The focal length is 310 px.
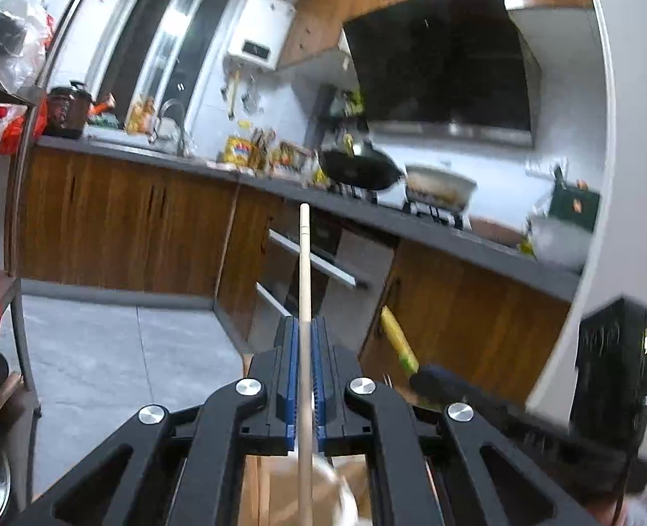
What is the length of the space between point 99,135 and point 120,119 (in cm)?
22.6

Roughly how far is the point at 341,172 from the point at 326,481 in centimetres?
113.2

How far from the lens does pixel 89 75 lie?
3.972 ft

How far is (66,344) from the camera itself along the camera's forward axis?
2.970 ft

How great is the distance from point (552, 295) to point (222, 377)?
116.8 cm

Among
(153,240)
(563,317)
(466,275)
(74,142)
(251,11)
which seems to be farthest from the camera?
(251,11)

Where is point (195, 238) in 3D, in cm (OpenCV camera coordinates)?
(-64.7, -12.4, 147.0)

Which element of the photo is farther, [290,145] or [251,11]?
[251,11]

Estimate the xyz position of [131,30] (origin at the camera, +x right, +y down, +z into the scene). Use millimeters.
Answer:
(-1252, -1554, 1323)

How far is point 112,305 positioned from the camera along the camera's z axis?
131.2 cm

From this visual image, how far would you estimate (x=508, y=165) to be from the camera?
0.994 m

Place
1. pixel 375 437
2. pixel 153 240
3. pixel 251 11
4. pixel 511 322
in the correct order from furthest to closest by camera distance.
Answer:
pixel 251 11
pixel 153 240
pixel 511 322
pixel 375 437

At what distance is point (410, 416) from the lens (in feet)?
0.222

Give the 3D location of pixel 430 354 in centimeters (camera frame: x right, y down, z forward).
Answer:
(22.7, 19.1, 60.7)

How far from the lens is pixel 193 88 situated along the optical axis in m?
1.748

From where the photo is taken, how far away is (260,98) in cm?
189.6

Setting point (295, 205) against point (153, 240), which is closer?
point (295, 205)

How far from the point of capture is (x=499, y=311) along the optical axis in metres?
0.499

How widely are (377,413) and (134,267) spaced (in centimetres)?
157.3

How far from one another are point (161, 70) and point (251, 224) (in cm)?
135.8

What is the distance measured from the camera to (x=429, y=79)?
1073mm

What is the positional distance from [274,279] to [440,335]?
0.700m
